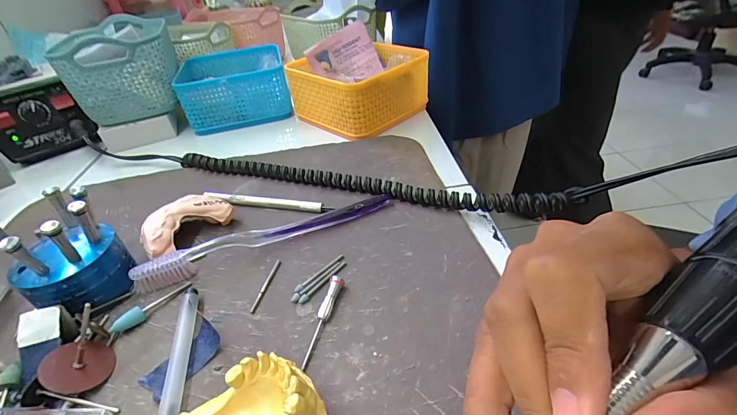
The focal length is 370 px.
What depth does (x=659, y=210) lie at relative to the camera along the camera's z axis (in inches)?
55.38

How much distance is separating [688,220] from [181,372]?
5.846 feet

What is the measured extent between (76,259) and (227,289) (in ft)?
0.29

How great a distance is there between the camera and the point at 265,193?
0.33m

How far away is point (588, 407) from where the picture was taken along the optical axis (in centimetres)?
9.6

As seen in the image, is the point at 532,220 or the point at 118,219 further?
the point at 532,220

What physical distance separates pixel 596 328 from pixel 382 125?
334mm

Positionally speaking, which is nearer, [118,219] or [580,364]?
[580,364]

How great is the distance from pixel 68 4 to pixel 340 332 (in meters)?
0.82

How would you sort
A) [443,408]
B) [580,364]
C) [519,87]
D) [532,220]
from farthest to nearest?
[532,220]
[519,87]
[443,408]
[580,364]

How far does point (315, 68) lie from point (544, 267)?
0.41m

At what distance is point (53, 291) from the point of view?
216 mm

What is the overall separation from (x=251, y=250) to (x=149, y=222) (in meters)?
0.08

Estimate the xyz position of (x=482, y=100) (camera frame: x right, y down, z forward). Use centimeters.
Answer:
(29.1, -27.5, 93.5)

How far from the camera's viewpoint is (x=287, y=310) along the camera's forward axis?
0.738 feet

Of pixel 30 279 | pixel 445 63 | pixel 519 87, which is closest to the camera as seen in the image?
pixel 30 279

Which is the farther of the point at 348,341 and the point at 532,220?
the point at 532,220

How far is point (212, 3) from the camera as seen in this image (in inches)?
43.18

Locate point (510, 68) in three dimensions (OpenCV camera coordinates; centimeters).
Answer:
(33.7, -33.1, 86.7)

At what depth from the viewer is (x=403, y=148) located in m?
0.38

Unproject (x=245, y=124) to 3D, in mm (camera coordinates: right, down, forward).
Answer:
(-153, -103, 454)

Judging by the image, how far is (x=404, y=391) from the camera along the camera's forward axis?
0.587 feet

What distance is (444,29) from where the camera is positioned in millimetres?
682
